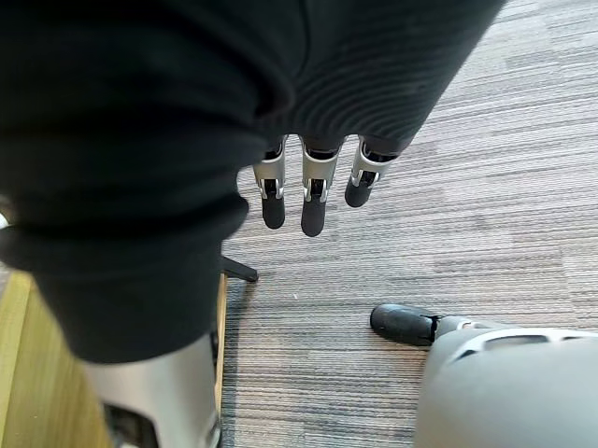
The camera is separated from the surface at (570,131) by 50.3 centimeters.
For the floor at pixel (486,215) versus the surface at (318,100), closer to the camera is the surface at (318,100).
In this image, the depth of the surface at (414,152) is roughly 57.7 centimeters.
